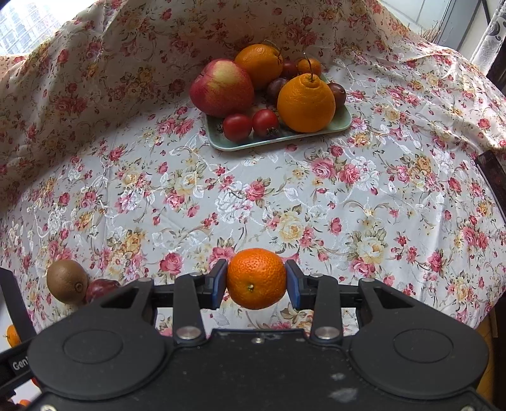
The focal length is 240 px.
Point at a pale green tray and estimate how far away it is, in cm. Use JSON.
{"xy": [341, 120], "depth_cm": 27.4}
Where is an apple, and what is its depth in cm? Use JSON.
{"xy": [222, 90], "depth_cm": 22.7}
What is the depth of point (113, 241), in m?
0.225
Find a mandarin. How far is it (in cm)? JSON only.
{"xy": [255, 273], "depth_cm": 11.3}
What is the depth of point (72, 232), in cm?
22.9
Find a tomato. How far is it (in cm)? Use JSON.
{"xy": [236, 124], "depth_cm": 24.9}
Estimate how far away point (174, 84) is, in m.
0.295
